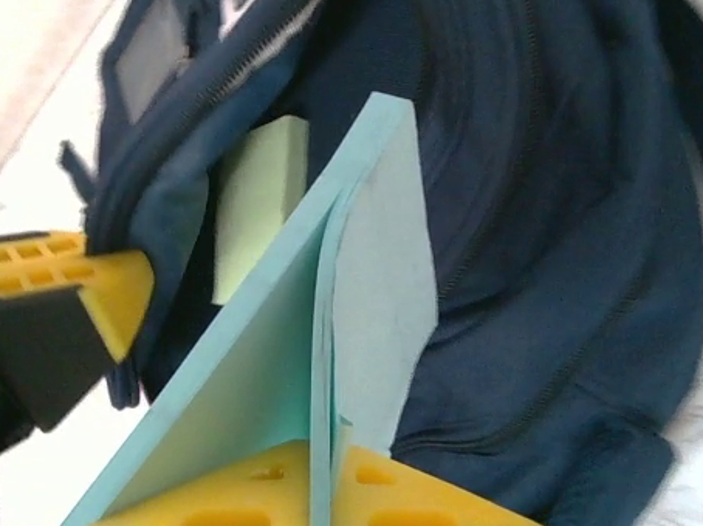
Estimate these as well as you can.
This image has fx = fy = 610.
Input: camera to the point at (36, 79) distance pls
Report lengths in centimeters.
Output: 64.7 cm
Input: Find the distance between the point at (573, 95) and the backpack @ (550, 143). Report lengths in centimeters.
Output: 1.5 cm
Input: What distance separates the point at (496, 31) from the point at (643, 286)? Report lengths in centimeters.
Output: 8.7 cm
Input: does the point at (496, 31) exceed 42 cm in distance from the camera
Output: no
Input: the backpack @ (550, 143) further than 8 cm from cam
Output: yes
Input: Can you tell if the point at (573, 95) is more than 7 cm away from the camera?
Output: yes
